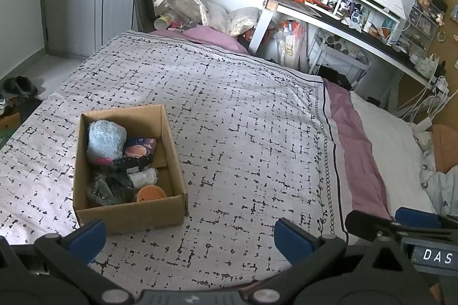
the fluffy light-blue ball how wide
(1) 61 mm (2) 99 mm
1
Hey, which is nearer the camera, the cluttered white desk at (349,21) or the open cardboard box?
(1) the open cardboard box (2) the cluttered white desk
1
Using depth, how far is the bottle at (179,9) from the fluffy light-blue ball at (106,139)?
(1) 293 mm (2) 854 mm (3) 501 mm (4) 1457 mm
2
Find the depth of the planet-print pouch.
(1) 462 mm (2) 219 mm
1
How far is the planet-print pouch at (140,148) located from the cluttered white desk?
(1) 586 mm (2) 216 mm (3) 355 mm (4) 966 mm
4
